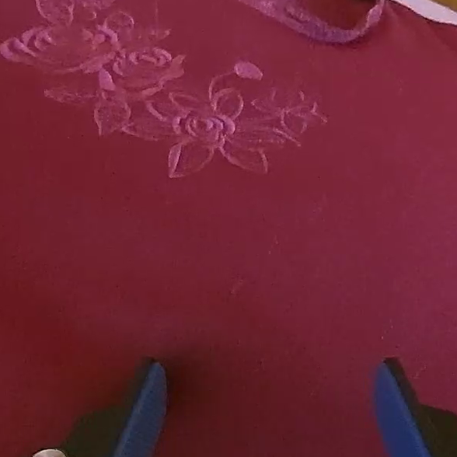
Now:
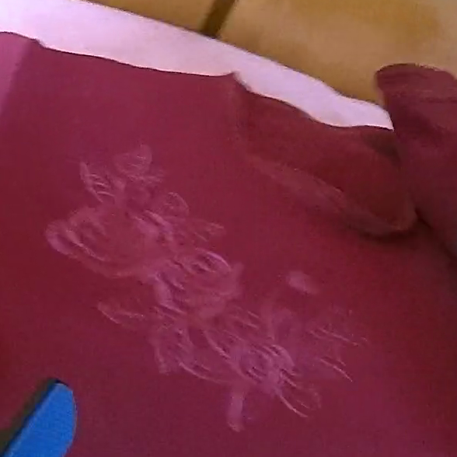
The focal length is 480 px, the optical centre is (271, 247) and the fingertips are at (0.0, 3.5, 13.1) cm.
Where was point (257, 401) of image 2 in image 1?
[196, 154]
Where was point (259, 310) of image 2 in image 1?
[204, 89]
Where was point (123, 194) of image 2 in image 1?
[73, 15]
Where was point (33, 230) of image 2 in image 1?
out of view
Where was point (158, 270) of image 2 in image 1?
[104, 64]
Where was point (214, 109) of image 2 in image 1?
out of view
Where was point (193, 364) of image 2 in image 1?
[132, 126]
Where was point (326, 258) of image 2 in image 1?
[277, 56]
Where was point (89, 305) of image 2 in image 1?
[38, 94]
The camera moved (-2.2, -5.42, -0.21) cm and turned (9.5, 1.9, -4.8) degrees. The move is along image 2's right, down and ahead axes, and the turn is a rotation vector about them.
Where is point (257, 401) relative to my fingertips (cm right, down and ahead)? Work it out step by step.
In image 1: (196, 154)
Lens distortion: small
Without the rotation = (196, 154) rotated by (-9.5, -1.9, 4.8) degrees = (186, 228)
Parallax in y = 228 − 401 = -173 px
Pixels from centre = 228 − 247 = -19 px
Depth = (focal length × move down − pixels from centre × move ahead) ÷ parallax = (480 × (-5.42) − (-19) × (-0.21)) ÷ (-173) = (-2601.6 − 3.99) ÷ (-173) = -2605.59 ÷ (-173) = 15.1 cm
Right of the camera ≈ -0.5 cm
Down from the camera ≈ 5.0 cm
Offset = (right, down, depth) − fingertips = (-0.5, 5.0, 15.1) − (0.0, 3.5, 13.1) = (-0.5, 1.5, 2.0) cm
Between the fingers? no
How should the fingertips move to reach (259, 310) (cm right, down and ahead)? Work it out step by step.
In image 1: (204, 89)
Lens distortion: small
Without the rotation = (204, 89) rotated by (-9.5, -1.9, 4.8) degrees = (200, 167)
Parallax in y = 167 − 310 = -143 px
Pixels from centre = 167 − 247 = -80 px
Depth = (focal length × move down − pixels from centre × move ahead) ÷ parallax = (480 × (-5.42) − (-80) × (-0.21)) ÷ (-143) = (-2601.6 − 16.8) ÷ (-143) = -2618.4 ÷ (-143) = 18.3 cm
Right of the camera = (x − centre x) × depth ÷ focal length = (259 − 271) × 18.3 ÷ 480 = -0.5 cm
Down from the camera = (y − centre y) × depth ÷ focal length = (310 − 247) × 18.3 ÷ 480 = 2.4 cm
Offset = (right, down, depth) − fingertips = (-0.5, 2.4, 18.3) − (0.0, 3.5, 13.1) = (-0.5, -1.1, 5.2) cm
Between the fingers? no
